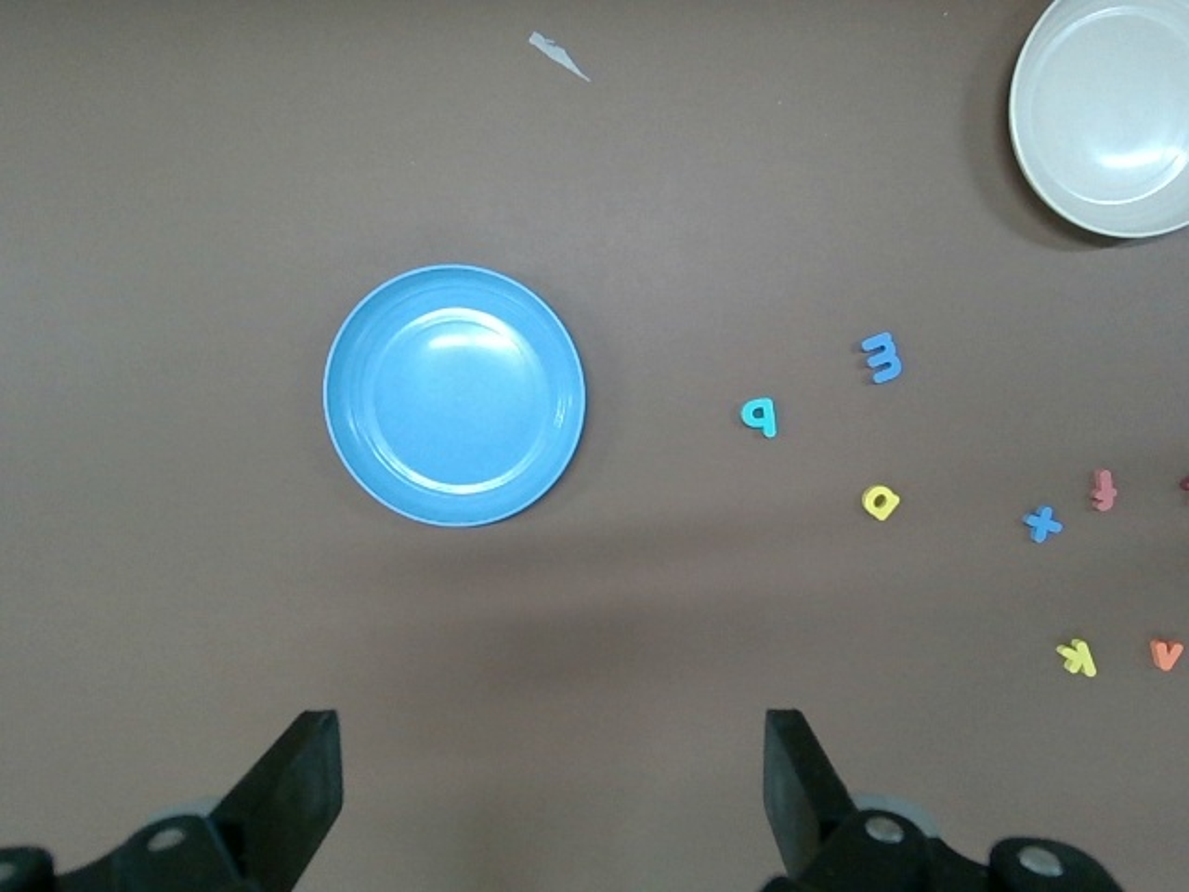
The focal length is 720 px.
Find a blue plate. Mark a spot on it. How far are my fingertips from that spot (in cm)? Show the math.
Where the fingertips would meet: at (555, 726), depth ~ 16.4 cm
Blue plate: at (452, 391), depth ~ 55.8 cm
Forward = object depth - fingertip depth = 55.8 - 16.4 = 39.4 cm
Right of the fingertips ~ -10.4 cm
Down from the fingertips ~ -11.1 cm
Total distance = sqrt(forward**2 + right**2 + down**2) = sqrt(39.4**2 + (-10.4)**2 + (-11.1)**2) = 42.2 cm
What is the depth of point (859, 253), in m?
0.561
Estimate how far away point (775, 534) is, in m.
0.583
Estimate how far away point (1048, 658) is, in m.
0.599
